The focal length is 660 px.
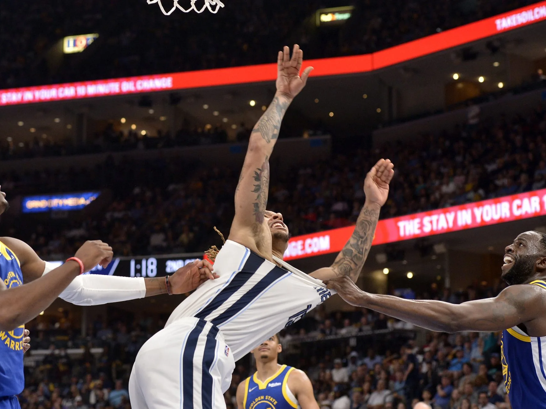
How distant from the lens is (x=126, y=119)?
32.2m

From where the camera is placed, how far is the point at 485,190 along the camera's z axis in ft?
60.4

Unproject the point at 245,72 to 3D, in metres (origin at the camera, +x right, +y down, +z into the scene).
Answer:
(-1.12, -5.49, 27.23)

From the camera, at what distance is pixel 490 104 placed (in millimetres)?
23758

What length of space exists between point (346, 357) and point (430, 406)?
146 inches

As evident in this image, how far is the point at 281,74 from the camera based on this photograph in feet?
14.2

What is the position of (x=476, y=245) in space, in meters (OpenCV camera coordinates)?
(6.63, 1.32, 21.44)

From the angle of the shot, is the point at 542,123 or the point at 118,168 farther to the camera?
the point at 118,168

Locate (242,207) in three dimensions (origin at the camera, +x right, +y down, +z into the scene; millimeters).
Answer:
(-177, 20, 3861)

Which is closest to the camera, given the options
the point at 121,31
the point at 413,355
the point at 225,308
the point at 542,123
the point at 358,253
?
the point at 225,308

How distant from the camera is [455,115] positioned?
81.6ft

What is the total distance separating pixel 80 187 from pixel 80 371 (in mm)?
10740

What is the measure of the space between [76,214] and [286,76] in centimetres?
2537

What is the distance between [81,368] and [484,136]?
48.6ft

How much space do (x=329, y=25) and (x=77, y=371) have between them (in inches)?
760

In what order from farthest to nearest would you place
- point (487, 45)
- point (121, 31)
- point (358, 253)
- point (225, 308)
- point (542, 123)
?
point (121, 31) > point (487, 45) > point (542, 123) > point (358, 253) > point (225, 308)

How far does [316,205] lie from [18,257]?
63.9ft

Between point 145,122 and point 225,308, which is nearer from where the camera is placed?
point 225,308

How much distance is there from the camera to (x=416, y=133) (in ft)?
85.6

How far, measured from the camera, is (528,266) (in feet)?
13.5

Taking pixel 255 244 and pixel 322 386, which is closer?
pixel 255 244

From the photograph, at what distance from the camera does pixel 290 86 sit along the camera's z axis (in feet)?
14.2

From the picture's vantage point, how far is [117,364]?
19.4m
